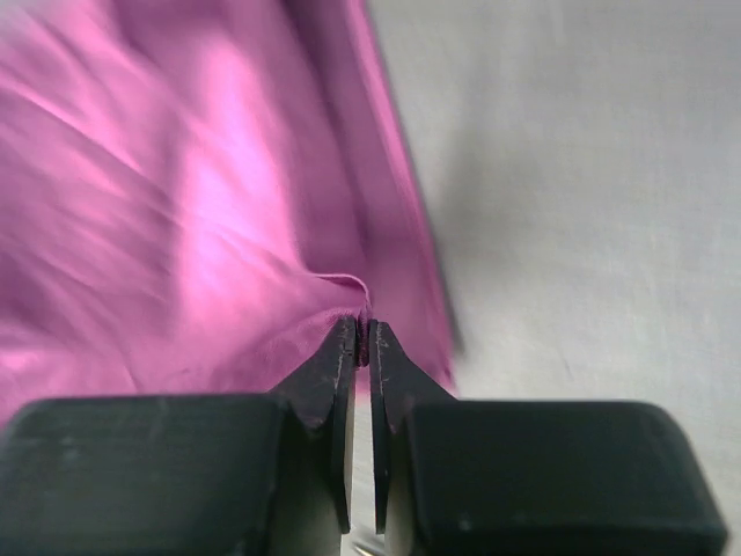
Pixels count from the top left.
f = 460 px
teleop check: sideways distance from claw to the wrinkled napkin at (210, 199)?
0.066 metres to the left
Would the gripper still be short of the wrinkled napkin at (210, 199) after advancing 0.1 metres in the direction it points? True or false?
false
